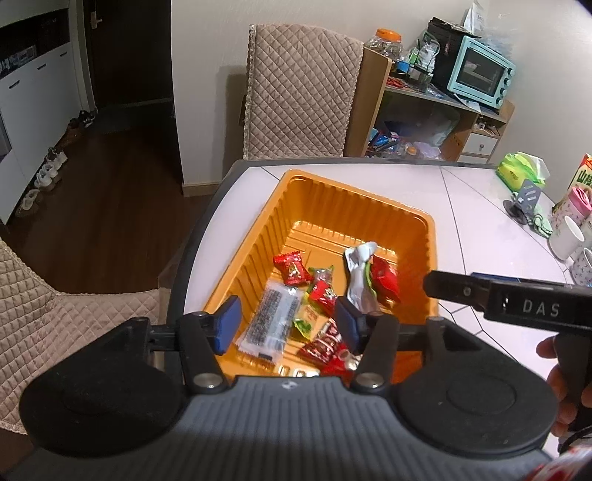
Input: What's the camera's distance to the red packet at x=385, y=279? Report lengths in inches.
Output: 11.9 inches
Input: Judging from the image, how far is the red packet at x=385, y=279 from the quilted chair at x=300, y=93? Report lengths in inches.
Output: 34.7 inches
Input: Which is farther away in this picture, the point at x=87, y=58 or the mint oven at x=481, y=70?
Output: The point at x=87, y=58
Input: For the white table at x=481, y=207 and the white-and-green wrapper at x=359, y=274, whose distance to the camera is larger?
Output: The white table
